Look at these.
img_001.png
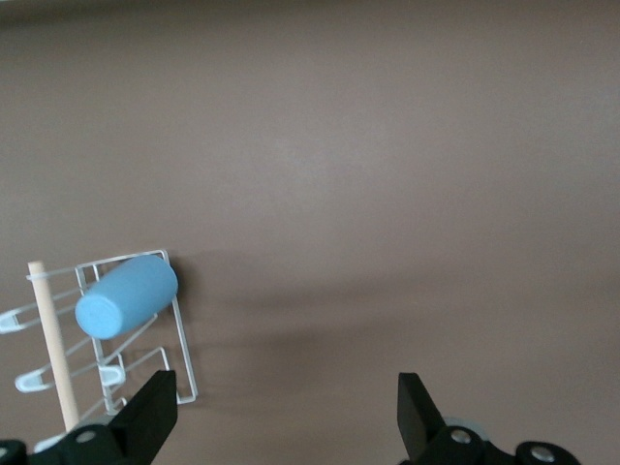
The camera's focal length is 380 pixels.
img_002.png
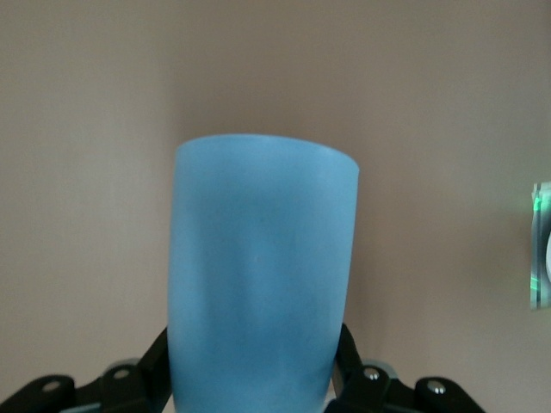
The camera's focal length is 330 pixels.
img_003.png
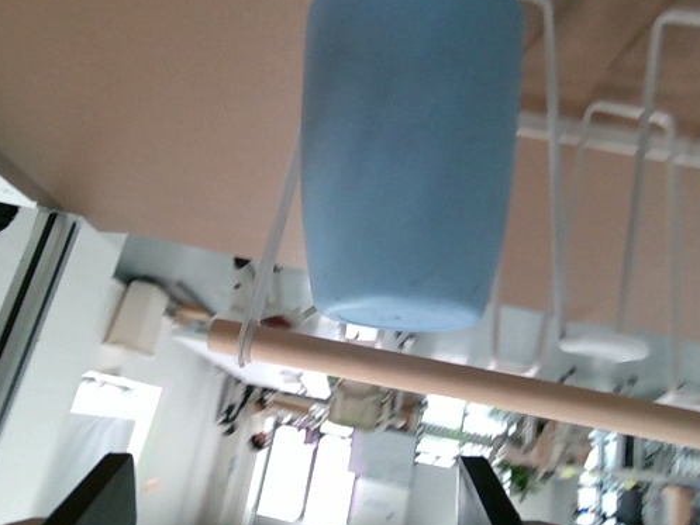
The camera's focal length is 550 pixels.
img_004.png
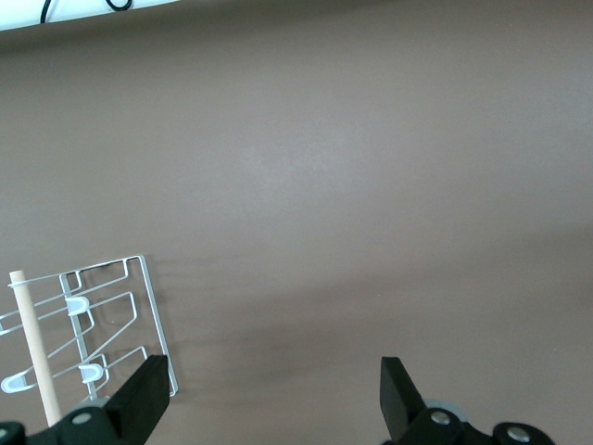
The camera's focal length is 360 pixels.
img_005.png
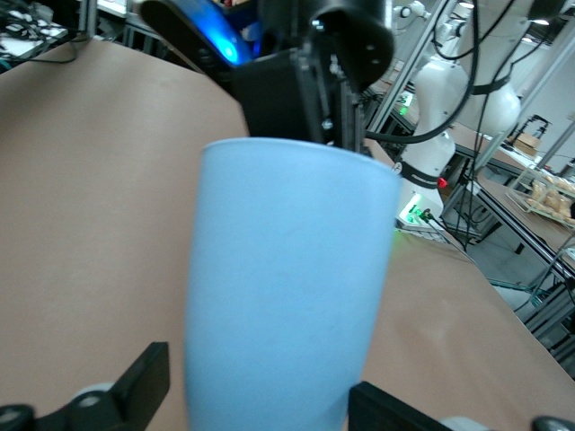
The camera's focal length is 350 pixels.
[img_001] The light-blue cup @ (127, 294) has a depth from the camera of 421 mm.
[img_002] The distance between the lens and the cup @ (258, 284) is 132 mm.
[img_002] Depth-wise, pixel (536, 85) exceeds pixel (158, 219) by 132 mm.
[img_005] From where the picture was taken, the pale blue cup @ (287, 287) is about 124 mm away.
